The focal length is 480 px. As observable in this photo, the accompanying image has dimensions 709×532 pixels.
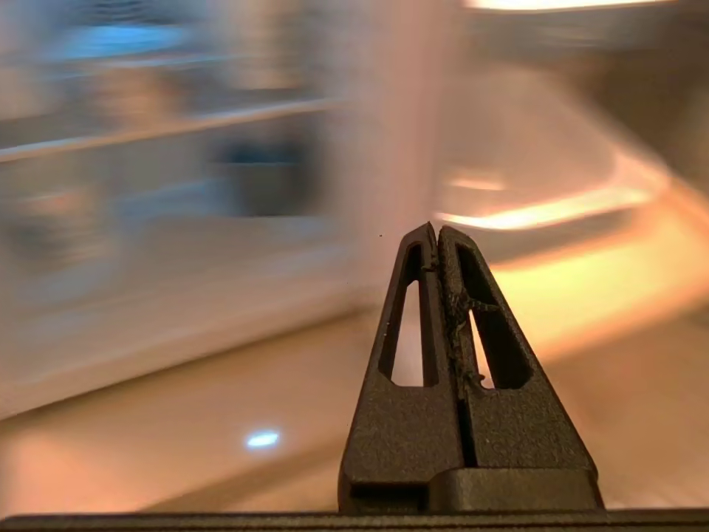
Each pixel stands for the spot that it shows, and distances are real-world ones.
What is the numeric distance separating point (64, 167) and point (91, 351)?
6.44 inches

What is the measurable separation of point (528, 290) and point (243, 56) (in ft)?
1.260

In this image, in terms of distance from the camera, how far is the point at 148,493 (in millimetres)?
398

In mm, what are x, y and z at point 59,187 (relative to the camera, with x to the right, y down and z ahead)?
(-258, -69, 441)

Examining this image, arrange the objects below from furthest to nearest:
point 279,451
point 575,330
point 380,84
1. point 575,330
2. point 279,451
3. point 380,84

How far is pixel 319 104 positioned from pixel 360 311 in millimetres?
213

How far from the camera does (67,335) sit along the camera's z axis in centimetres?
43.7

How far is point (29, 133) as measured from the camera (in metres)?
0.389

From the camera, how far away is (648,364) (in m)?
0.481

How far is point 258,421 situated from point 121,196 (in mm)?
302

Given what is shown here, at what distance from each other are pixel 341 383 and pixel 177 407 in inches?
5.86

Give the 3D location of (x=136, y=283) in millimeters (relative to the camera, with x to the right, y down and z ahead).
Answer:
(-209, 17, 477)

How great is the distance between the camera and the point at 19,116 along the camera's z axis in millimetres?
398

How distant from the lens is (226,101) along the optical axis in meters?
0.416

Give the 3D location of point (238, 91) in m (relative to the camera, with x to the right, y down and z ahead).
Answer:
(-0.100, -0.151, 0.425)

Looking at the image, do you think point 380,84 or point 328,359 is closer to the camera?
point 380,84

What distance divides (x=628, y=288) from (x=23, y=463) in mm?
628

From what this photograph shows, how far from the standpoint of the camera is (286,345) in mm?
488

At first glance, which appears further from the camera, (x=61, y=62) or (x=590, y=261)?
(x=590, y=261)

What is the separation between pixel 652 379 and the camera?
0.471 m

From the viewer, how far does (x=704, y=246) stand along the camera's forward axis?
592mm

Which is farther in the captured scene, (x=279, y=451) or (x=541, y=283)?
(x=541, y=283)

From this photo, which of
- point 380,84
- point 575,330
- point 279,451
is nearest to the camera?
point 380,84
